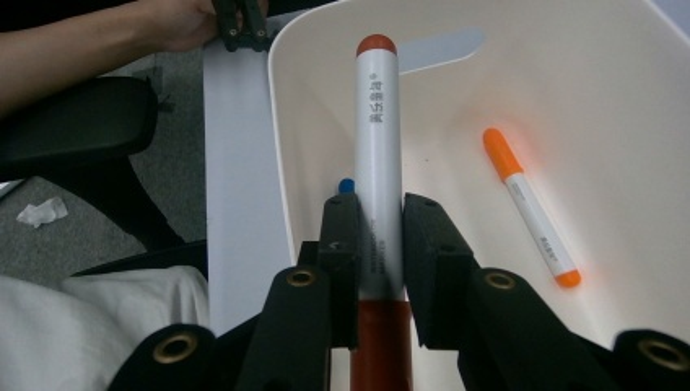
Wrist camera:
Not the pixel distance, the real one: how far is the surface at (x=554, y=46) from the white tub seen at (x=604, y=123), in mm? Approximately 56mm.
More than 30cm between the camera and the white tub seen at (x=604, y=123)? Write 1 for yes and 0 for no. 0
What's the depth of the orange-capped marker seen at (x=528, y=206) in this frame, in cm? About 26.1cm.
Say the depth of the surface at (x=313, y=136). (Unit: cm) 22.9cm from the camera.
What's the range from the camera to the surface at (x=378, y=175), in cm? Roughly 10.7cm from the viewpoint.
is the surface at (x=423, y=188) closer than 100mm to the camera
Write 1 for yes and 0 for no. 0
